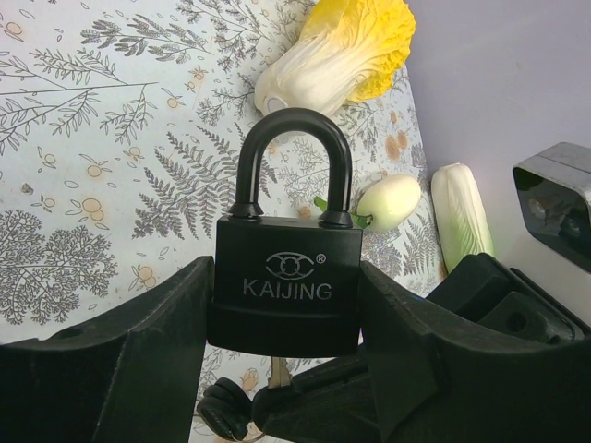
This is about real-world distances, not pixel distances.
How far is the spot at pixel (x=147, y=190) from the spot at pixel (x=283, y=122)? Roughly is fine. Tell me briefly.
About 0.18 meters apart.
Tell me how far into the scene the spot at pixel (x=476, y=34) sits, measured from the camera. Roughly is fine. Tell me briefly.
Depth: 0.57 meters.
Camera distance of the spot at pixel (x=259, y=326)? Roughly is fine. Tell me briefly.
It's about 0.13 meters away.
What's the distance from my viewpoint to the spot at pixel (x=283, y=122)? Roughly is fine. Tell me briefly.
0.13 meters or so.
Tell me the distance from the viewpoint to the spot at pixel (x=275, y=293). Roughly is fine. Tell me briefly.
It's roughly 0.13 meters from the lens.
